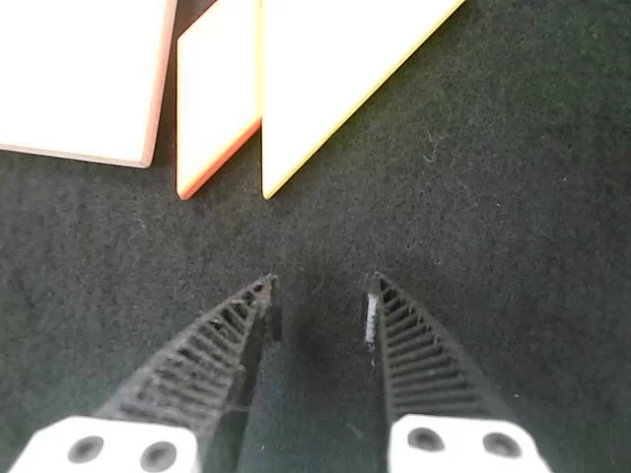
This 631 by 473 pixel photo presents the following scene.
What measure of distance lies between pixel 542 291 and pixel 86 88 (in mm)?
155

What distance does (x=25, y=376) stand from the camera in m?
0.137

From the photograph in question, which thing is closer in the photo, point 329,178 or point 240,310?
point 240,310

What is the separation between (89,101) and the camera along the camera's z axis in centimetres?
13.7

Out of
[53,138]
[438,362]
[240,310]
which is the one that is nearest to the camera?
[438,362]

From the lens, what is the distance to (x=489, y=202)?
0.145m

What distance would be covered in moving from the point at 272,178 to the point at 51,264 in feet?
0.242

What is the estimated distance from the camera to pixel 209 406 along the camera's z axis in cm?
8.5

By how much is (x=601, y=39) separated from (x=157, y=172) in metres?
0.154

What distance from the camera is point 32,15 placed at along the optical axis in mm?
139

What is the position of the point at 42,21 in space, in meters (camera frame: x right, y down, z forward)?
(-0.083, -0.065, 0.139)

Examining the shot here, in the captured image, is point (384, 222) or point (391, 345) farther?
point (384, 222)

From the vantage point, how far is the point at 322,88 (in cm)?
14.0

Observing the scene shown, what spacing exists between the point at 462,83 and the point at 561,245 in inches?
2.42

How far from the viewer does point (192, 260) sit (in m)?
0.141

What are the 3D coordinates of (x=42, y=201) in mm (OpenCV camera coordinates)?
(-84, -9, 142)

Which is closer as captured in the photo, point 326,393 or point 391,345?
point 391,345

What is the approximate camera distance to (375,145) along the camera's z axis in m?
0.146

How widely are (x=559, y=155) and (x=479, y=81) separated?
3.5cm

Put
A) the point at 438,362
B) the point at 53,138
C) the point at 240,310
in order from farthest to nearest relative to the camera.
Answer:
the point at 53,138
the point at 240,310
the point at 438,362

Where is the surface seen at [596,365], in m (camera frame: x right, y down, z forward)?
(0.090, 0.042, 0.140)

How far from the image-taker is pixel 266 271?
0.463 feet

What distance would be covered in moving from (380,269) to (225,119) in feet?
0.221
